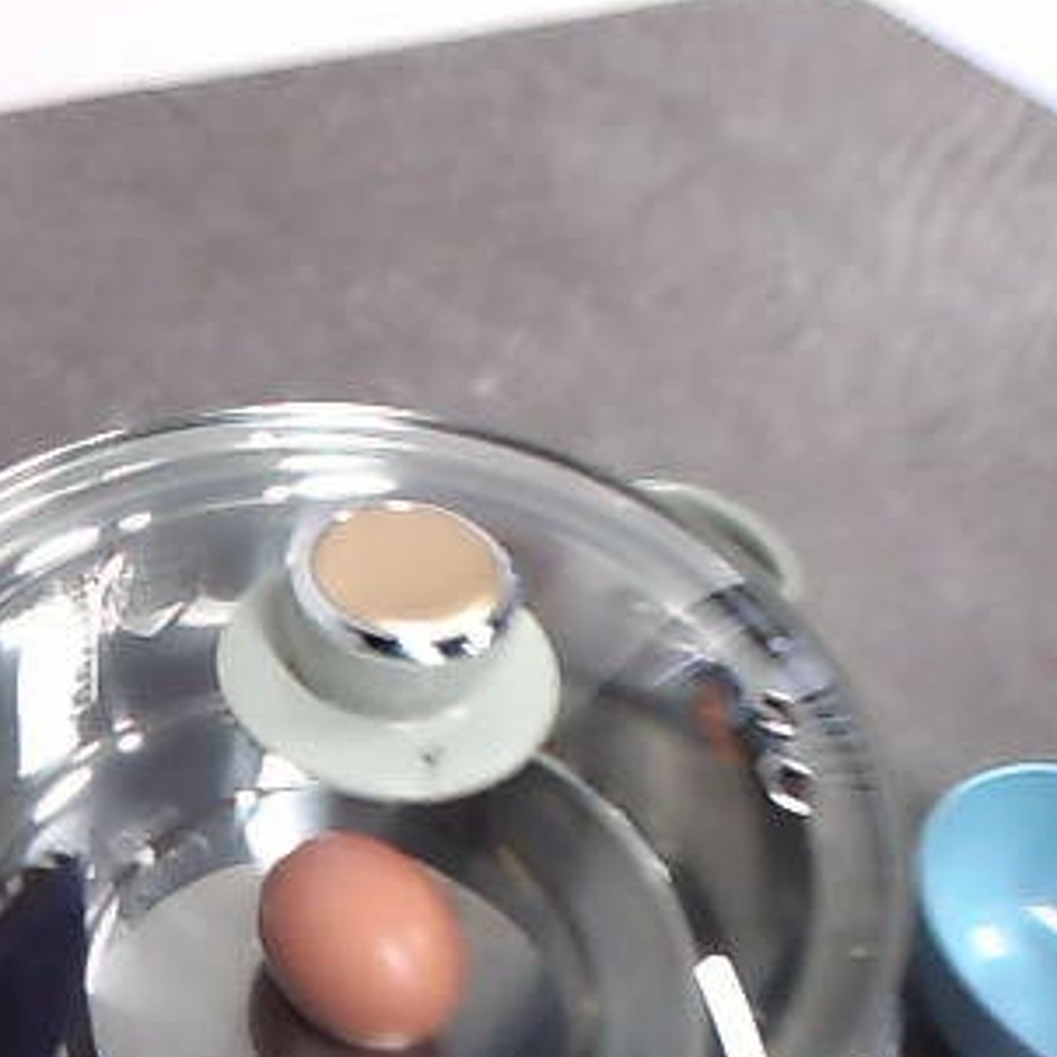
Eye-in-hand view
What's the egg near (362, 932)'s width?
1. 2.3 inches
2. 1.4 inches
1
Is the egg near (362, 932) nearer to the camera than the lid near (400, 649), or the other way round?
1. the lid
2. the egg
1
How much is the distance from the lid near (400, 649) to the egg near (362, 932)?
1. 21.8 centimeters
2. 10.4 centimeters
2
